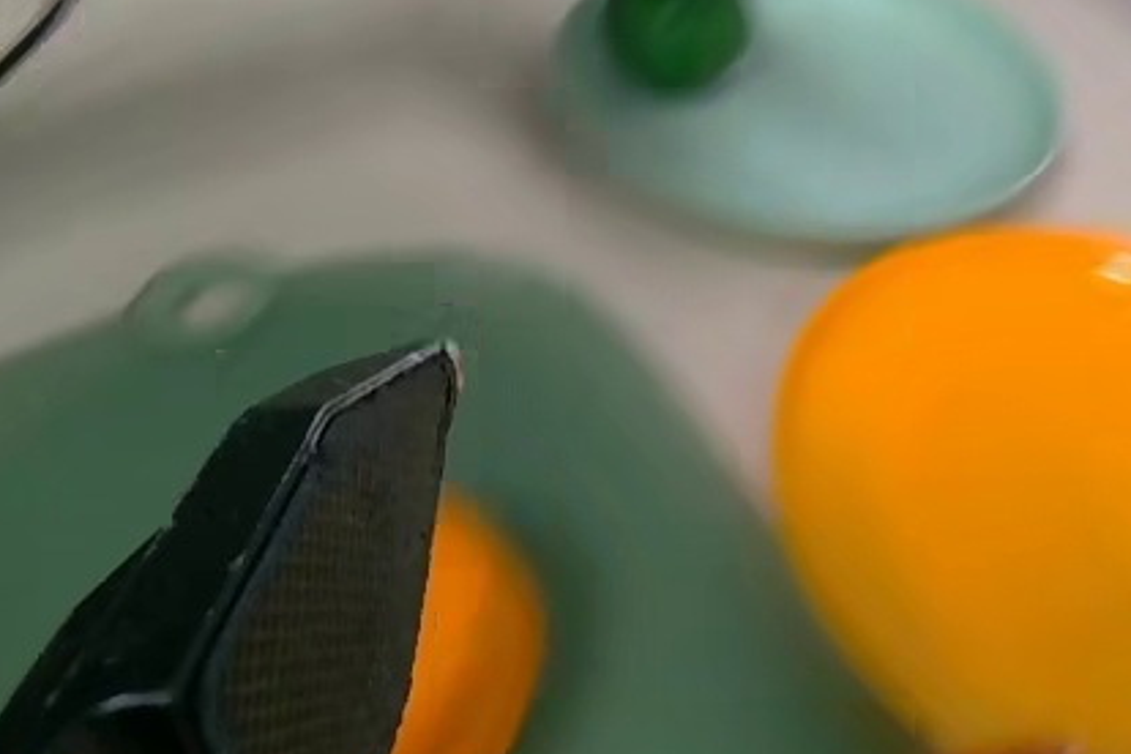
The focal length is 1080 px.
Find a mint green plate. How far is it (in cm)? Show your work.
Pixel: (820, 88)
Opposite edges: (553, 68), (1058, 118)
Size in pixels = sqrt((1058 - 553)^2 + (118 - 68)^2) = 507 px
Real size ≈ 19.7 cm
Depth = focal length * real size / size in pixels = 1080 * 19.7 / 507 = 42.0 cm
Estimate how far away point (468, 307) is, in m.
0.325
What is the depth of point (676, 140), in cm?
39.8
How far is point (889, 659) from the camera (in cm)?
25.0
